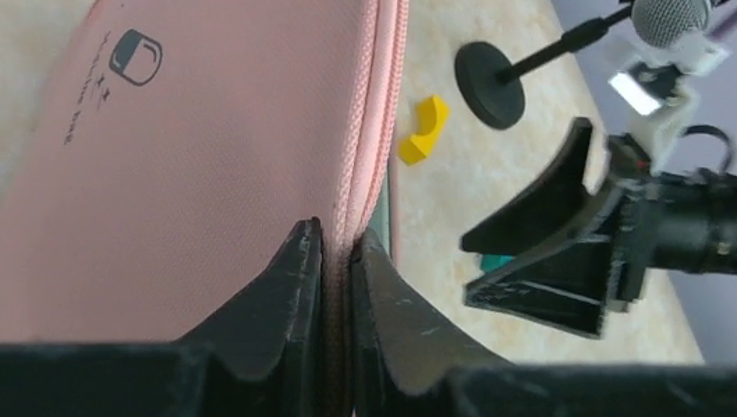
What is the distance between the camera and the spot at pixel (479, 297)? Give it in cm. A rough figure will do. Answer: About 38 centimetres.
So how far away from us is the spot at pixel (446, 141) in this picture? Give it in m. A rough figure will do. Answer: About 0.63 metres.
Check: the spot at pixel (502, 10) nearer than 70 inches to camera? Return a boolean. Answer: True
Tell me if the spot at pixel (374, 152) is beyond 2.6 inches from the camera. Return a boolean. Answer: True
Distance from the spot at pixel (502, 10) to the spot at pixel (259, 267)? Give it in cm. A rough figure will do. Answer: About 74 centimetres.
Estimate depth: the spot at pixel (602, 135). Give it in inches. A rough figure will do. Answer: About 34 inches.
